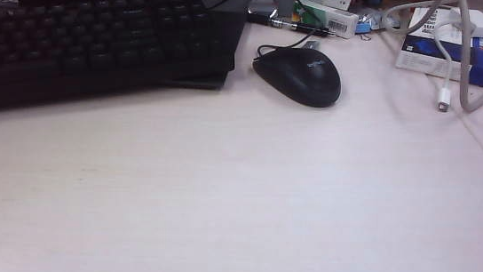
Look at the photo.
how big is the black mouse lengthwise
Use inches. Format: JSON

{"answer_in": 3.5}

Depth to the black mouse, please. Use inches. Format: JSON

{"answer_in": 15.7}

